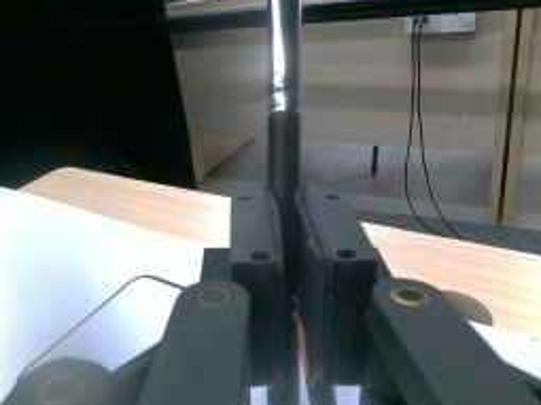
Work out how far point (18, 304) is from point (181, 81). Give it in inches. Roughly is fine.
59 inches.

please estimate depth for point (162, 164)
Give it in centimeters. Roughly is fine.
147 centimeters.

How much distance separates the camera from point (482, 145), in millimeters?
1336 millimeters.

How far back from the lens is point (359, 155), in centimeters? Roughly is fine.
200 centimeters.

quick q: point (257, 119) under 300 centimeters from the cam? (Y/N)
Y.

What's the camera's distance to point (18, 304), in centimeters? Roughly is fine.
34 centimeters.

